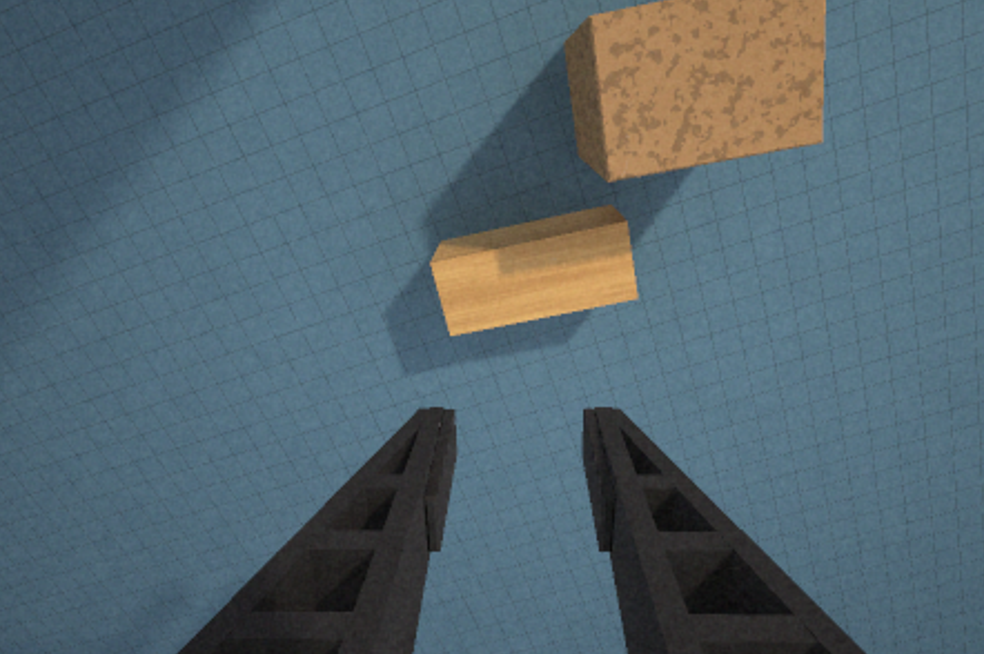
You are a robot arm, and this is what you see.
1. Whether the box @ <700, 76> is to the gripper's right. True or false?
true
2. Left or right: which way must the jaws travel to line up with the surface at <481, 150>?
left
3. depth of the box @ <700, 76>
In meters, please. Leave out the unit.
0.185
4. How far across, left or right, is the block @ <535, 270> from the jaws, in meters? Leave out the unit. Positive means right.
0.008
